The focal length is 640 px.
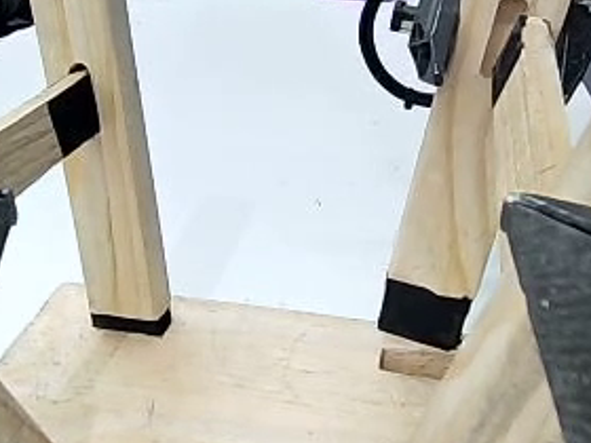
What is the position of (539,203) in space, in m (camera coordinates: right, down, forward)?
(0.032, -0.003, 0.087)

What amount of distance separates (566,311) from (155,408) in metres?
0.217

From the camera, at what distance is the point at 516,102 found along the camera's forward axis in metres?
0.215

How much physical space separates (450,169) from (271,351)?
0.374ft

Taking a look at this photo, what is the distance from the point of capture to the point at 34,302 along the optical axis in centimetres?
36.3

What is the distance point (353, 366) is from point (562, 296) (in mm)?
212

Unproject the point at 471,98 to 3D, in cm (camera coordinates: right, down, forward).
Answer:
(6.8, -4.8, 24.9)

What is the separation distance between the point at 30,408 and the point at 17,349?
3.9cm

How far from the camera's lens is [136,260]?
286 millimetres

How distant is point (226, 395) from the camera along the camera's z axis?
27.3 centimetres

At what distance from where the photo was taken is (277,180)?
480 millimetres

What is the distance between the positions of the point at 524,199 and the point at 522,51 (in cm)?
15.4

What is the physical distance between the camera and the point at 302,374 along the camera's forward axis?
28.4 centimetres

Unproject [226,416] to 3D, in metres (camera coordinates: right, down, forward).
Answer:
(-0.028, 0.078, 0.263)

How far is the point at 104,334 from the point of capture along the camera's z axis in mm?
303

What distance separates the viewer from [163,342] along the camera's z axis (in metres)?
0.299

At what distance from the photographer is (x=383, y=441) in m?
0.256

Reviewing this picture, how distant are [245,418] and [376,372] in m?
0.062
